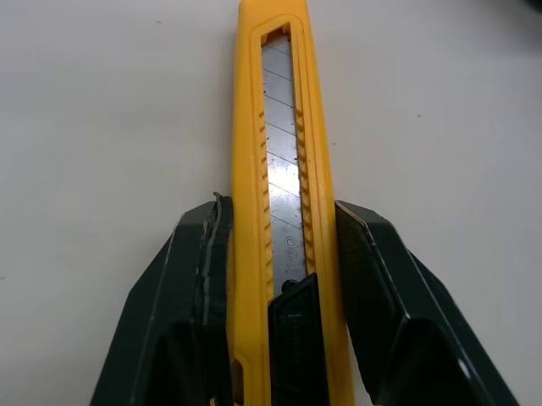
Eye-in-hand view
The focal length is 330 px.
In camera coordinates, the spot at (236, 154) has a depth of 10cm.
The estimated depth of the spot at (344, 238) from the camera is 8cm.
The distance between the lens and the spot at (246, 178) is 10cm.
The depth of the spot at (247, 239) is 9cm.
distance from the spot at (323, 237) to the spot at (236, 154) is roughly 4cm
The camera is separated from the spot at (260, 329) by 8cm.
